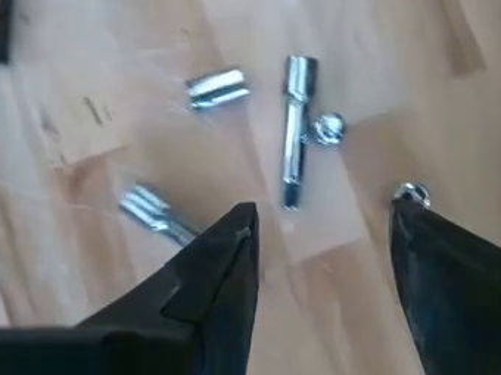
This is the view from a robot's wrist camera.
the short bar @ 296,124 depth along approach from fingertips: 11cm
